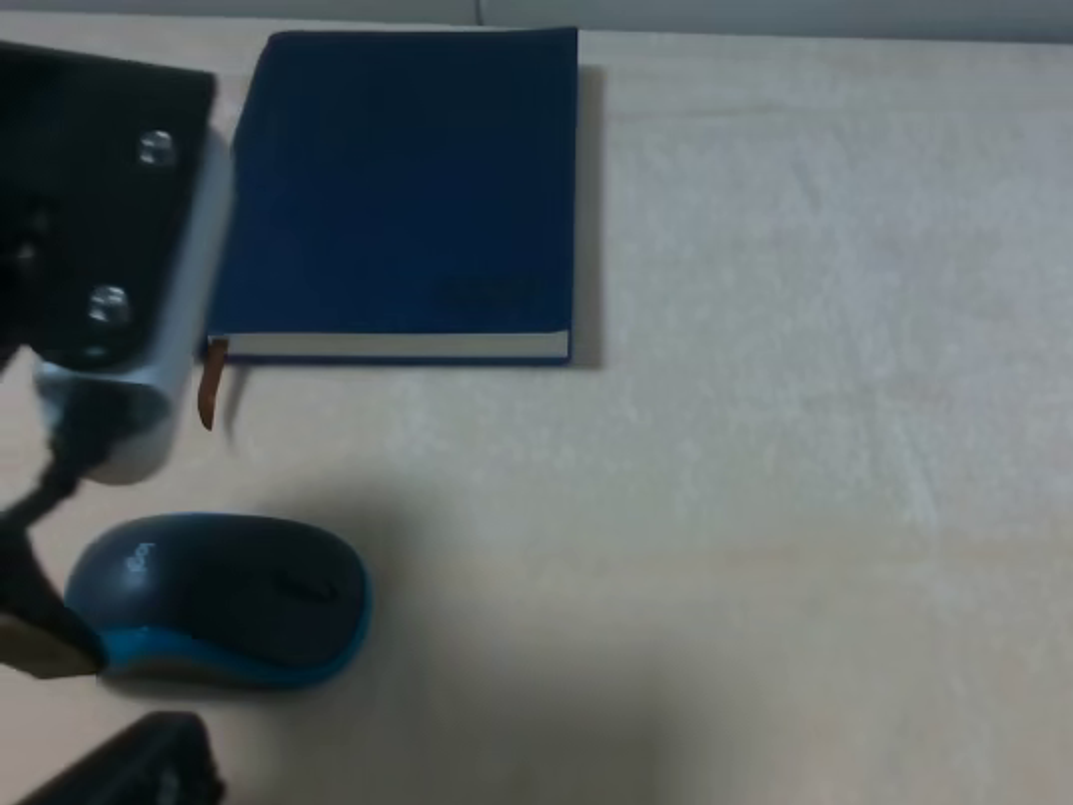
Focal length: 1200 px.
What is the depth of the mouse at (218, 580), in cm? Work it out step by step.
Real size ≈ 5.6 cm
Endpoints: (212, 685), (223, 513)
Apparent size = √((223 - 212)² + (685 - 513)²) = 172 px
Depth = focal length × real size / apparent size = 1200 × 5.6 / 172 = 39.1 cm
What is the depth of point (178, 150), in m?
0.236
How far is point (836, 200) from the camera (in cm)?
56.3
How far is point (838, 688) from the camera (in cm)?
40.5
